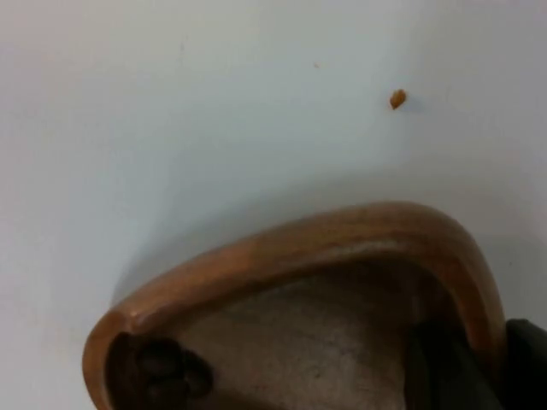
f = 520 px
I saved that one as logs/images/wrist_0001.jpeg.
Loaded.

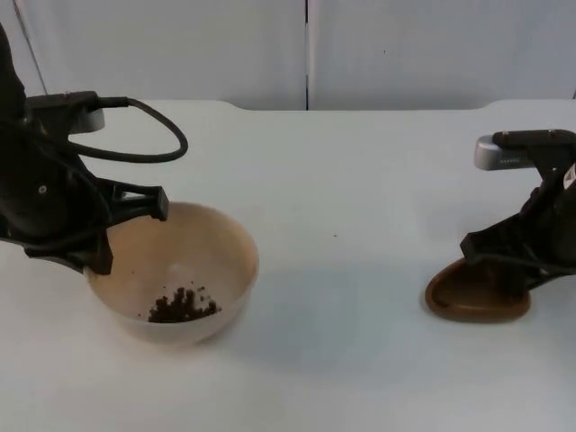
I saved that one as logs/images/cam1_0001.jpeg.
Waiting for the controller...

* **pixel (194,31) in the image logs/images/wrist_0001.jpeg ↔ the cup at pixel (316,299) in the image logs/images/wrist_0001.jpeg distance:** 7.4 cm
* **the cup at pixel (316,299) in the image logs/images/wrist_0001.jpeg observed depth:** 11.6 cm
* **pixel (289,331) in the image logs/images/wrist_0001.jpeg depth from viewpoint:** 11.9 cm
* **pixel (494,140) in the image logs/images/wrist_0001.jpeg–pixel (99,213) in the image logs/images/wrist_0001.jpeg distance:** 10.2 cm
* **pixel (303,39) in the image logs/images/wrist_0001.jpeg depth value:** 13.0 cm
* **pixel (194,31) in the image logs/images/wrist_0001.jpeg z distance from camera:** 13.3 cm
